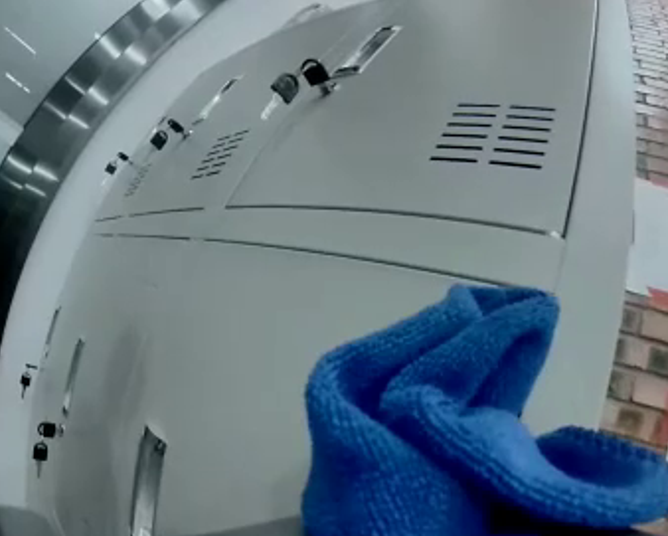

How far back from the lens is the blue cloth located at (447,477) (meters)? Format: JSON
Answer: {"estimate_m": 0.048}
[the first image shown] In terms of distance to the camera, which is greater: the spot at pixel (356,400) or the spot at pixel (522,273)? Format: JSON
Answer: {"estimate": "spot at pixel (522,273)"}
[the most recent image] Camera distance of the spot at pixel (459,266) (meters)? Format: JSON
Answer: {"estimate_m": 0.135}
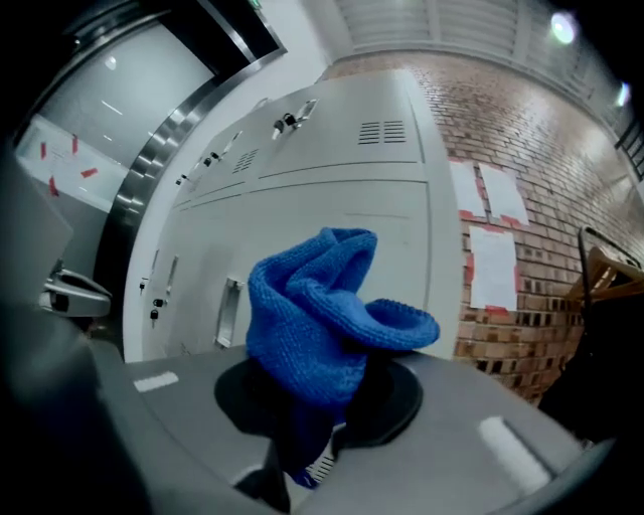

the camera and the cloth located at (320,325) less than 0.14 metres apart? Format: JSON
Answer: {"estimate": true}
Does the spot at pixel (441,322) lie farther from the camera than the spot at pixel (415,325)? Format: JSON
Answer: {"estimate": true}
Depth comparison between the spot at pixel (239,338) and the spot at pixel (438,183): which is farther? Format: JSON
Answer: {"estimate": "spot at pixel (239,338)"}
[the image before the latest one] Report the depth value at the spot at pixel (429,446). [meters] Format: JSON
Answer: {"estimate_m": 0.053}
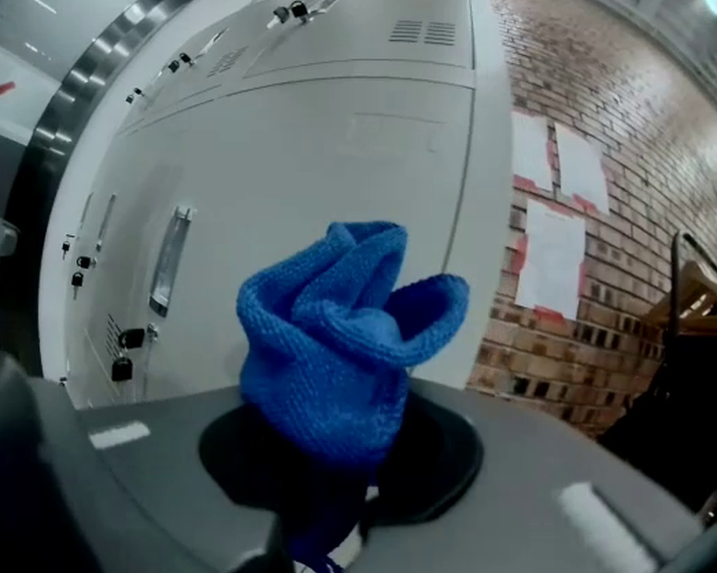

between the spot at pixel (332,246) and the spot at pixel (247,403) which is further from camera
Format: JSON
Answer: {"estimate": "spot at pixel (332,246)"}
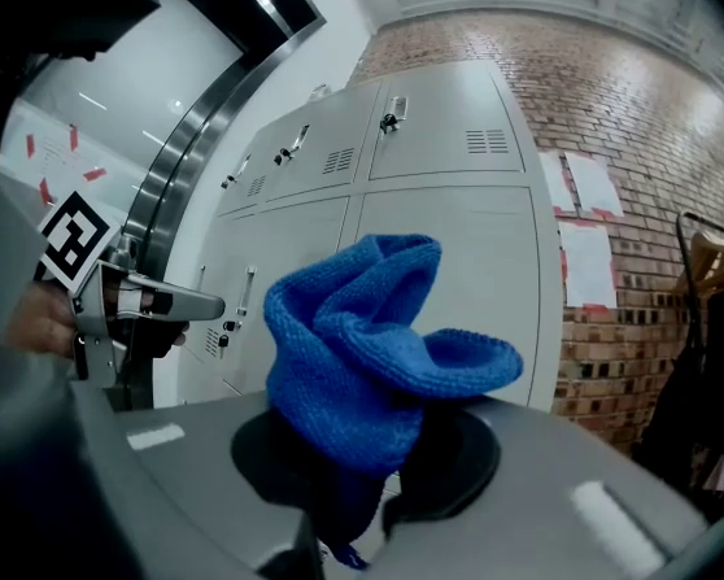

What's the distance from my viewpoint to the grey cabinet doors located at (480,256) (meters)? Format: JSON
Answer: {"estimate_m": 0.228}
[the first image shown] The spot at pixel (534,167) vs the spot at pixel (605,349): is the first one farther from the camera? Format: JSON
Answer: {"estimate": true}
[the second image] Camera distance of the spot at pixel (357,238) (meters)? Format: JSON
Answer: {"estimate_m": 0.096}
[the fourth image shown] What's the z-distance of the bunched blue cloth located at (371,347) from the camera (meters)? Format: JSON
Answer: {"estimate_m": 0.061}
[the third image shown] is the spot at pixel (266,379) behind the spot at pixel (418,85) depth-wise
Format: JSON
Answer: {"estimate": false}
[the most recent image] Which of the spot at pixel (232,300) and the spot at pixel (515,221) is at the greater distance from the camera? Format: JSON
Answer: {"estimate": "spot at pixel (232,300)"}
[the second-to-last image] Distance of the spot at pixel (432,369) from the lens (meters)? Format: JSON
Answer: {"estimate_m": 0.113}
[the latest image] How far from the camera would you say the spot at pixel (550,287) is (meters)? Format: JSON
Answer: {"estimate_m": 0.184}
